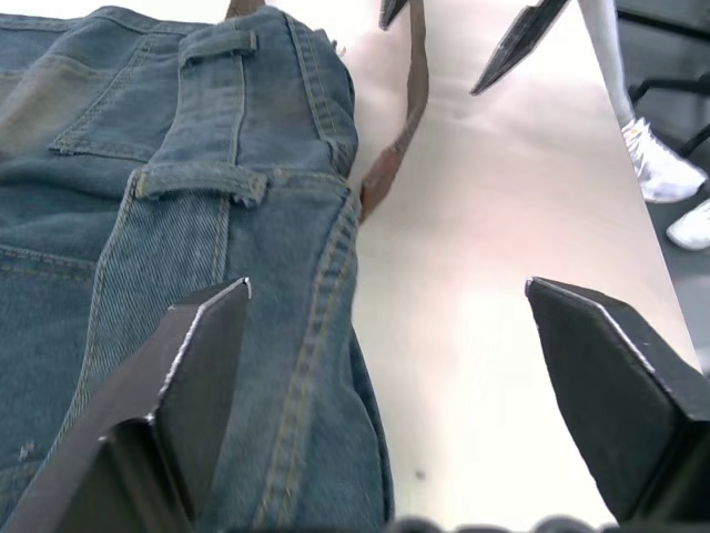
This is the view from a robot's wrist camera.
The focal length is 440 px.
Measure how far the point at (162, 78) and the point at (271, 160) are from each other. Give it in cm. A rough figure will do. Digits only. 13
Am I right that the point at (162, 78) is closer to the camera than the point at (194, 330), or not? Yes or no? No
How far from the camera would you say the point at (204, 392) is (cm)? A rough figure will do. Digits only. 7
